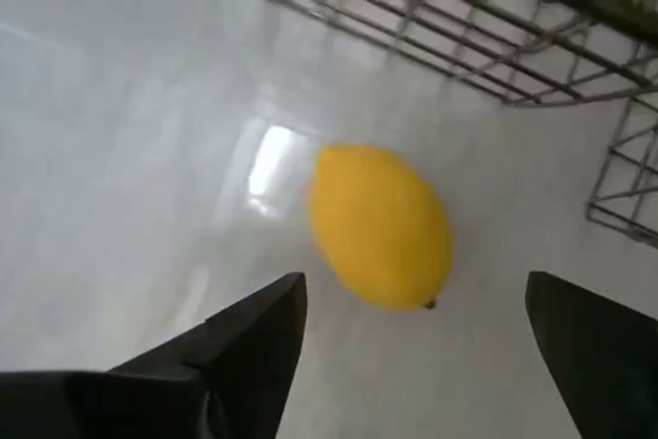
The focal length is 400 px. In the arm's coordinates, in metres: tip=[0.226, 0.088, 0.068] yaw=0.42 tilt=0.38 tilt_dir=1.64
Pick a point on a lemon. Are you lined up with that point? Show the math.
Lemon: pixel (379, 228)
Going straight down, the gripper lands at: (393, 274)
Gap right in the image ≈ -0.005 m
Gap up in the image ≈ 0.018 m
Image right, in the arm's axes = (cos(yaw), sin(yaw)) = (cos(0.42), sin(0.42)) = (0.913, 0.408)
Image up, in the arm's axes = (-sin(yaw), cos(yaw)) = (-0.408, 0.913)
Move = gap right × image right + gap up × image up = -0.005 × (0.913, 0.408) + 0.018 × (-0.408, 0.913) = (-0.012, 0.014) m
Goal = tip + move = (0.226, 0.088) + (-0.012, 0.014) = (0.214, 0.102) m
Distance to move = √((-0.012)² + 0.014²) = 0.018 m
Lined up (within 0.02 m)? 0.018 < 0.02, so yes
